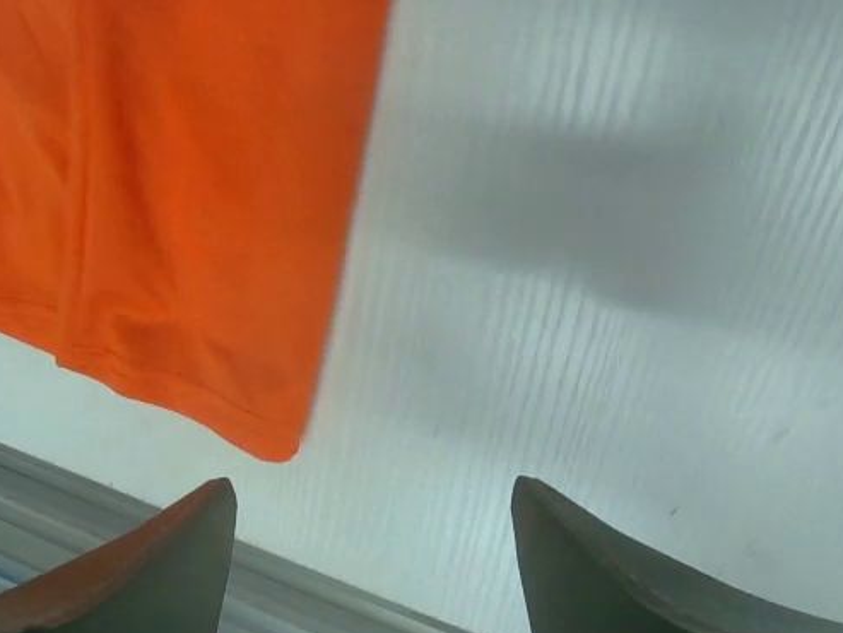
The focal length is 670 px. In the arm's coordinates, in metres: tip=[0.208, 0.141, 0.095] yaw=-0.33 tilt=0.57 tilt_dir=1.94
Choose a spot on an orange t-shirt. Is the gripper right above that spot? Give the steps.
Orange t-shirt: at (117, 178)
Where the gripper would land: (479, 347)
Error right in the picture ≈ -0.120 m
Error up in the picture ≈ 0.053 m
Picture right, in the arm's axes = (cos(yaw), sin(yaw)) = (cos(-0.33), sin(-0.33)) = (0.946, -0.324)
Picture up, in the arm's axes = (-sin(yaw), cos(yaw)) = (0.324, 0.946)
Move = error right × picture right + error up × picture up = -0.120 × (0.946, -0.324) + 0.053 × (0.324, 0.946) = (-0.096, 0.089) m
Goal = tip + move = (0.208, 0.141) + (-0.096, 0.089) = (0.112, 0.230) m
Distance to move = √((-0.096)² + 0.089²) = 0.131 m
Lined up (within 0.02 m)? 0.131 ≥ 0.02, so no
